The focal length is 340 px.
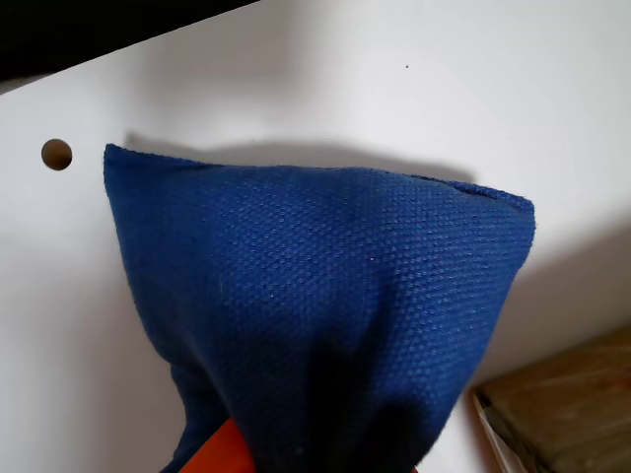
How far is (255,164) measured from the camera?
0.084 meters

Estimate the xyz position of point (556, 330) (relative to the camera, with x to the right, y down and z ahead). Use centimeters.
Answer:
(6.8, 2.5, 9.6)

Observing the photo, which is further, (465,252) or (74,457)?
(74,457)

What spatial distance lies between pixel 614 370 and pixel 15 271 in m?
0.147

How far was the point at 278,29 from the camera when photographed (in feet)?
0.257

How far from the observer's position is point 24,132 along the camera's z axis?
0.079m

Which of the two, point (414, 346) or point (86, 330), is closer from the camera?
point (414, 346)

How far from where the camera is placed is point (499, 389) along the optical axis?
8.9 cm

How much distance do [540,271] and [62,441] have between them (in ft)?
0.461

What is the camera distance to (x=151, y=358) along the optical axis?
9.2 cm

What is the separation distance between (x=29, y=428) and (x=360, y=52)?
0.133 metres

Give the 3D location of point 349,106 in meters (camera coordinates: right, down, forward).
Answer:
(0.009, -0.033, 0.082)

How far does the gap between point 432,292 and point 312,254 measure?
0.076 ft

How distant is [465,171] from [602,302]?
0.181ft

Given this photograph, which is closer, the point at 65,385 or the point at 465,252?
the point at 465,252

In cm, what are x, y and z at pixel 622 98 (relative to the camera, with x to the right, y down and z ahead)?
(7.9, -3.7, 8.5)

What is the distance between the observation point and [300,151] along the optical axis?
8.4cm

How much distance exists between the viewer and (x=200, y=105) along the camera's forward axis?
0.080 meters

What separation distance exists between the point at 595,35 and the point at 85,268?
0.139m

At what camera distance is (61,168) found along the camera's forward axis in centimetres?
8.2

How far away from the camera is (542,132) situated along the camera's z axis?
0.281ft
